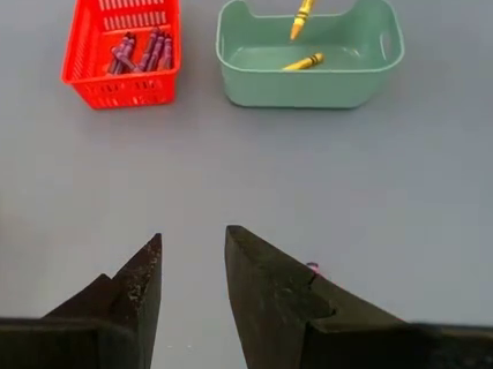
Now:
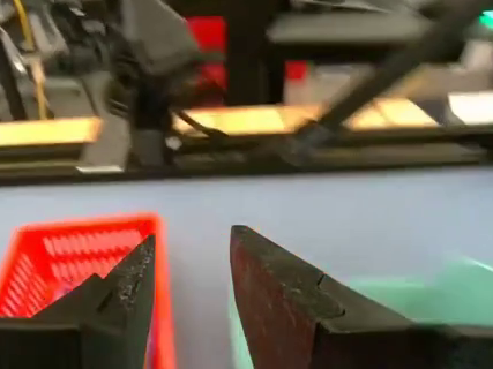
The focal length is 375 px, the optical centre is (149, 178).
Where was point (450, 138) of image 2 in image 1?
out of view
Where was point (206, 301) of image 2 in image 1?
[206, 39]
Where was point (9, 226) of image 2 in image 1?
[67, 0]
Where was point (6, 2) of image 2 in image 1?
out of view
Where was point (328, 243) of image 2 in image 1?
[298, 4]
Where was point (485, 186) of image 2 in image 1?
out of view
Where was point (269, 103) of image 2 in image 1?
out of view
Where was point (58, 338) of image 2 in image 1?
on the gripper
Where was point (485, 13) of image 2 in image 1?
out of view
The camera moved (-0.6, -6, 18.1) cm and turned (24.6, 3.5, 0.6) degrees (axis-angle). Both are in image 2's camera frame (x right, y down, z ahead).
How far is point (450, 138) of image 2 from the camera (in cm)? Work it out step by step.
Same point in image 1: out of view, so can't triangulate
Depth by eye ≈ 39.2 cm
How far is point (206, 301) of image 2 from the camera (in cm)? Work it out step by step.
Same point in image 1: (206, 39)
Lens distortion: small
Without the rotation = (206, 39) rotated by (-24.6, -3.5, -0.6) degrees = (179, 206)
Parallax in y = 206 - 301 = -95 px
Pixels from centre = 206 - 178 = 28 px
Depth = (focal length * move down - pixels from centre * move ahead) / parallax = (375 * (-6) - 28 * 18.1) / (-95) = (-2250 - 506.8) / (-95) = -2756.8 / (-95) = 29.0 cm
